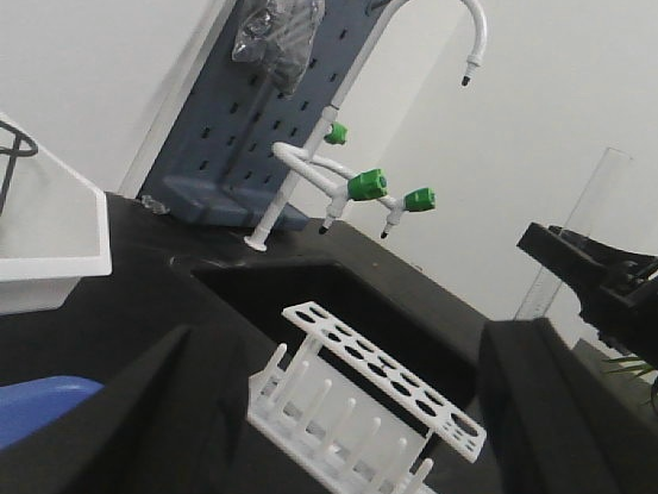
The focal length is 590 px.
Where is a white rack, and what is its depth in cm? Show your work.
Location: (324, 420)
Edge pixels: (313, 474), (397, 362)
Size in the image = sqrt((397 - 313)^2 + (474 - 362)^2) = 140 px
Physical size: about 13.1 cm
Depth = focal length * physical size / size in the image = 590 * 13.1 / 140 = 55.2 cm
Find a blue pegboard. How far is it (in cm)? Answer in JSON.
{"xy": [215, 175], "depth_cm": 104.4}
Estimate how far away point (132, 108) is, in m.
0.845
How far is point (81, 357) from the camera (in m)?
0.504
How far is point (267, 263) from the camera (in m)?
0.985
